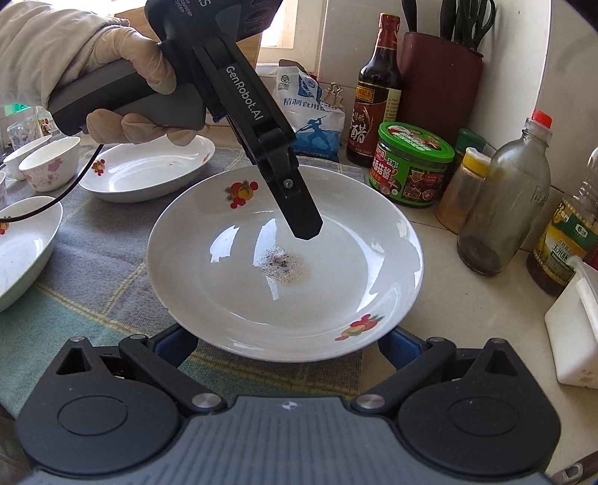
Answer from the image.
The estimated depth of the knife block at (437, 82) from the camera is 0.30m.
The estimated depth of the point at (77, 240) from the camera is 0.23m.
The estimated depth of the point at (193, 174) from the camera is 0.29m.
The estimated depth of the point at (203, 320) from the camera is 0.13m.
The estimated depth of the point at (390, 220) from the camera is 0.18m.
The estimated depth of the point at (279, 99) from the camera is 0.40m.
